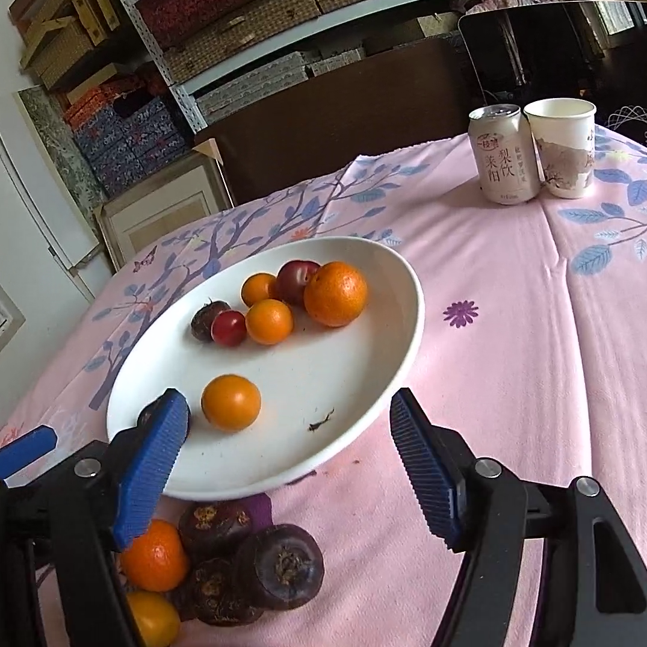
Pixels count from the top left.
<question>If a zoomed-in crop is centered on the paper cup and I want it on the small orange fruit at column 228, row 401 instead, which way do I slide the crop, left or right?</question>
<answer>Left.</answer>
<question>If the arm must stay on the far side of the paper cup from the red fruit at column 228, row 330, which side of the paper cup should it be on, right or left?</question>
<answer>Right.</answer>
